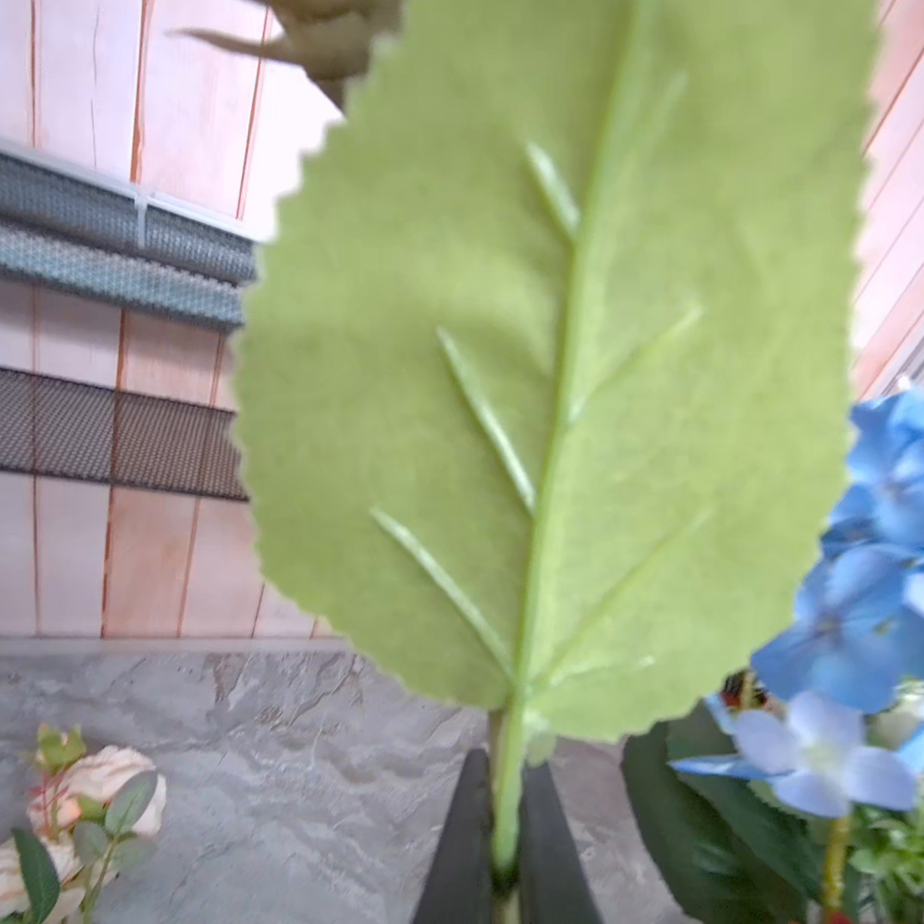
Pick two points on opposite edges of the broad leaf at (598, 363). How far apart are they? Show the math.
Real span ~ 7.2 cm
Edges: (240, 338), (846, 381)
Span in pixels = sqrt((846 - 240)**2 + (381 - 338)**2) = 608 px
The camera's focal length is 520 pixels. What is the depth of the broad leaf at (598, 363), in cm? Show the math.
Depth = focal length * real span / span in pixels = 520 * 7.2 / 608 = 6.2 cm
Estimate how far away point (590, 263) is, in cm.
5.6
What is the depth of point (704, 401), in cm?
6.2
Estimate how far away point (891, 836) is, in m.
0.220
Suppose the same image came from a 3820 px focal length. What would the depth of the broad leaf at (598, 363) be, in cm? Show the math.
Depth = focal length * real span / span in pixels = 3820 * 7.2 / 608 = 45.2 cm
